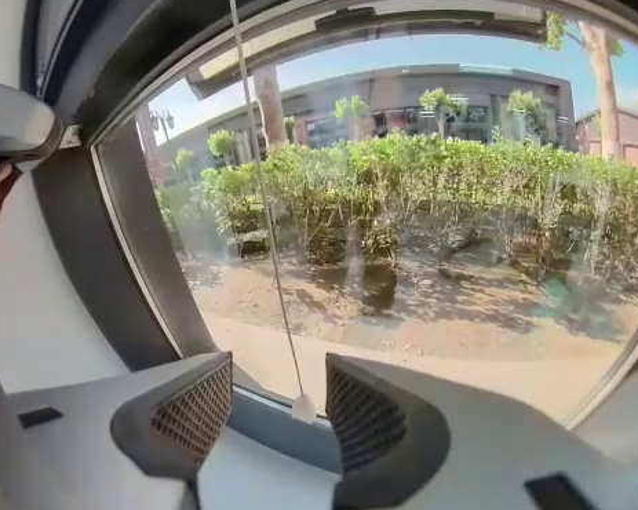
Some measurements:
Input: Which object lies further away from the lens, the point at (371, 338) or the point at (385, 192)?
Output: The point at (385, 192).
Input: Tell me if the point at (320, 265) is nearer to the camera than 200 centimeters.
Output: Yes.
Input: the point at (199, 330) vs the point at (441, 190), which is further away
Output: The point at (441, 190).
Input: Say the depth of the point at (396, 273). [centimeters]
Output: 115.2 centimeters.
Input: What's the camera's distance to the point at (407, 210) in centimeters?
Output: 112.4 centimeters.
Input: Please estimate how far the point at (396, 273) lies from the point at (199, 330). [centimeters]
Output: 100.0 centimeters.
